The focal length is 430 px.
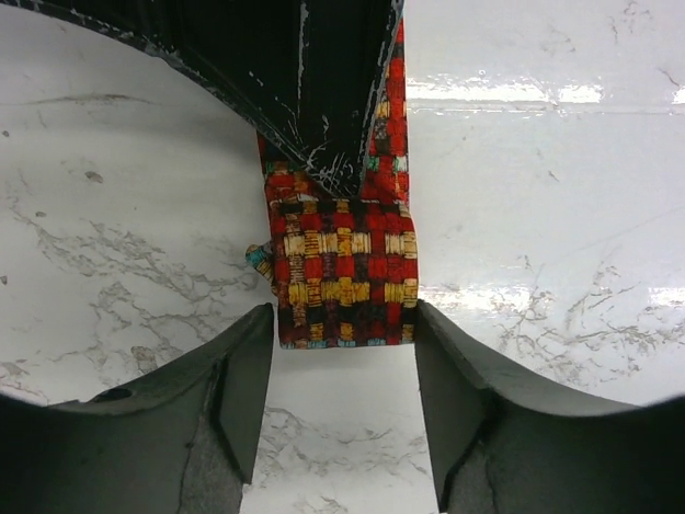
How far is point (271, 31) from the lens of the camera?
119mm

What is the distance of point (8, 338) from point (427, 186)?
19.2 cm

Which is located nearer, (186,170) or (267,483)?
(186,170)

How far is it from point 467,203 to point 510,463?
0.435ft

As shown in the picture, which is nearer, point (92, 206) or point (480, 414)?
point (480, 414)

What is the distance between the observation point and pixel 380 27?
0.371 ft

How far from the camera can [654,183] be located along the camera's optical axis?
0.182 m

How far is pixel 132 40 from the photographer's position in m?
0.106

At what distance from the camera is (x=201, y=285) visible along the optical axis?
0.604 ft

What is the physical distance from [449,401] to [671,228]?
0.503ft

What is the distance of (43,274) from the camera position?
0.182 metres

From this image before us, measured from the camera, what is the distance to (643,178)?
0.595 ft

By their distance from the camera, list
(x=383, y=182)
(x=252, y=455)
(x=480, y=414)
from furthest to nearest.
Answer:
1. (x=383, y=182)
2. (x=252, y=455)
3. (x=480, y=414)

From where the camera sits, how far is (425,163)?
0.585 ft

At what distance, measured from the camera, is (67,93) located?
17.1 cm

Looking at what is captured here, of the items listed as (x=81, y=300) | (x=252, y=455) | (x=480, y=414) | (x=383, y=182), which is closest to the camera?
(x=480, y=414)

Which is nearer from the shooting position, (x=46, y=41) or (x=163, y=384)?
(x=163, y=384)

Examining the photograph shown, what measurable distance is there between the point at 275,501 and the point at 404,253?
0.459 ft

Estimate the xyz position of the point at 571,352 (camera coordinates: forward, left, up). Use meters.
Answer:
(0.193, -0.104, -0.043)

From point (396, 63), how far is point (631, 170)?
0.111 meters

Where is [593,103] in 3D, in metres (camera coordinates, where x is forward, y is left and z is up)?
(0.176, -0.104, 0.064)

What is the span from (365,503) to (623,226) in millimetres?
172

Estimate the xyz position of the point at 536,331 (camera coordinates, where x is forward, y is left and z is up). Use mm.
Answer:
(191, -87, -33)
